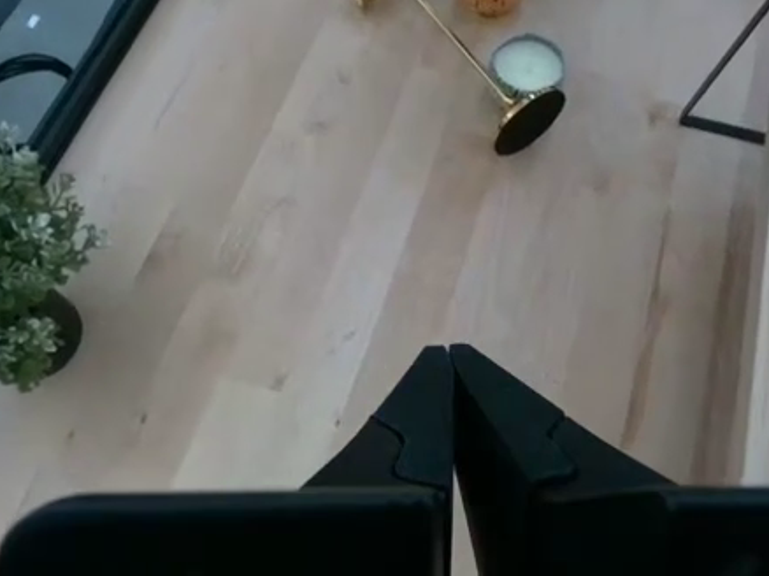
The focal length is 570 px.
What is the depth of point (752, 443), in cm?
24.6
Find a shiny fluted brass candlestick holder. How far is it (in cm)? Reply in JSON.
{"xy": [531, 109], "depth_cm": 42.3}
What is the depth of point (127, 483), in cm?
38.4
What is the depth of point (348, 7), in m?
0.525
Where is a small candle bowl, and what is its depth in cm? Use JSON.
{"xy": [527, 60], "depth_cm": 46.0}
